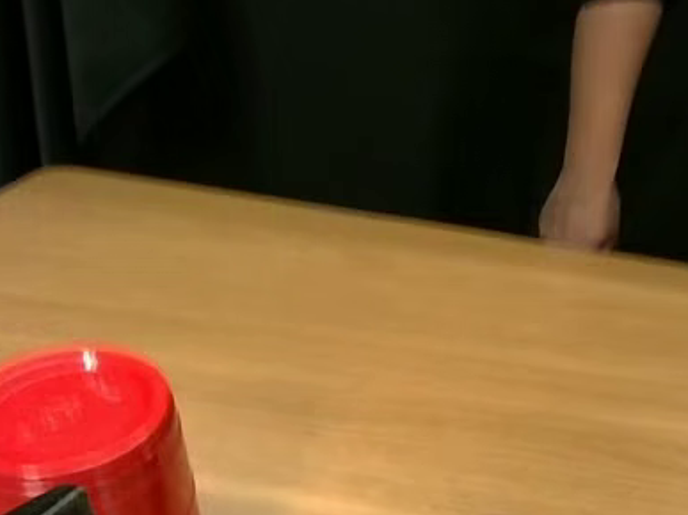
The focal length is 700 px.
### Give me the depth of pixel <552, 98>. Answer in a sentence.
Measured from the camera, pixel <552, 98> is 627 mm away.

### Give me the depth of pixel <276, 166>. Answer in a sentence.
Measured from the camera, pixel <276, 166> is 717 mm away.

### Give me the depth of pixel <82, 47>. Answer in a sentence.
Measured from the camera, pixel <82, 47> is 711 mm away.

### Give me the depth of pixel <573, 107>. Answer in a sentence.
Measured from the camera, pixel <573, 107> is 624 mm away.

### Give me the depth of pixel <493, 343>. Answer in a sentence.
Measured from the camera, pixel <493, 343> is 469 mm away.

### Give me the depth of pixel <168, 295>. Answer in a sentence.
Measured from the camera, pixel <168, 295> is 498 mm away.

